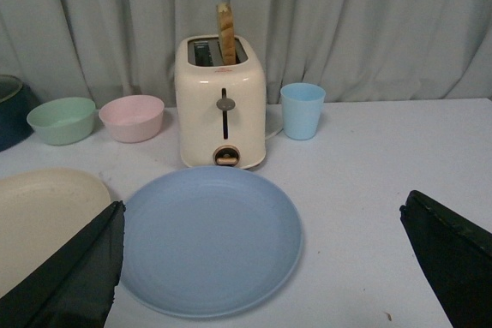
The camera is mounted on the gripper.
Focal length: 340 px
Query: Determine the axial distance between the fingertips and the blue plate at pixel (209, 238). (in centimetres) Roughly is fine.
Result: 22cm ahead.
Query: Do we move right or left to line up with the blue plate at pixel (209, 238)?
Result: It's left for the blue plate at pixel (209, 238).
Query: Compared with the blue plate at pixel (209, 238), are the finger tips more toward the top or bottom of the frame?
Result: The finger tips are closer to the top edge than the blue plate at pixel (209, 238).
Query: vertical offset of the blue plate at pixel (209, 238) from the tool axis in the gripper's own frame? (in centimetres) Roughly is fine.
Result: Shift 26cm down.
